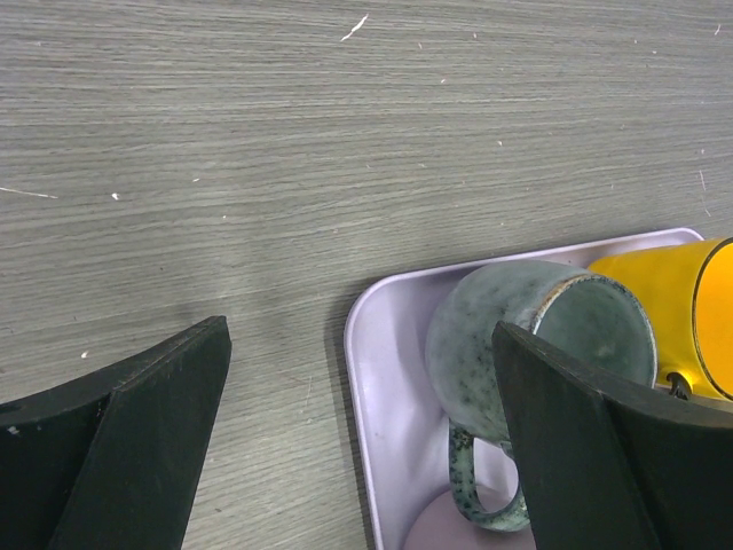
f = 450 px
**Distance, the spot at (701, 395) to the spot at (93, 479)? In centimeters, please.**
27.1 cm.

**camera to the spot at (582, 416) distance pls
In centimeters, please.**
8.9 cm.

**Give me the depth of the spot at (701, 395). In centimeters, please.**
23.1 cm.

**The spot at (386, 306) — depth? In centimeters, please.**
24.9 cm.

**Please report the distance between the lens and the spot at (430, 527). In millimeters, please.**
234 mm.

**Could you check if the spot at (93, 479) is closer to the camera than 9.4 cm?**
Yes.

